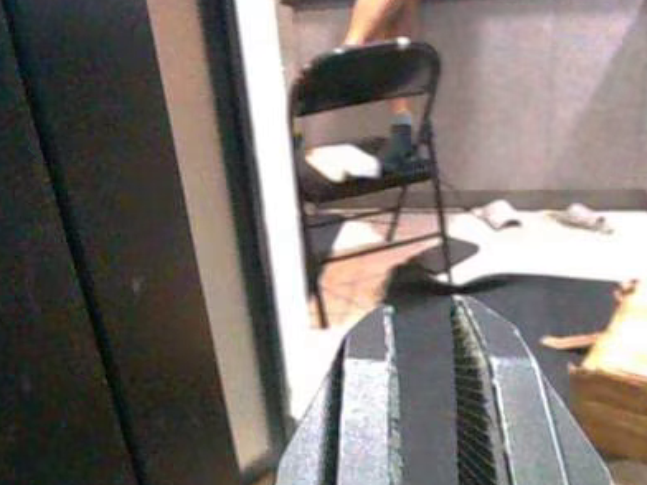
In this image, the depth of point [185, 464] is roughly 336mm.
The camera is separated from point [198, 75] by 973mm.
Going straight from point [245, 33] to point [255, 4] covers 64mm.
Between point [205, 404] and point [251, 132], the greater distance from the camera belongs to point [251, 132].
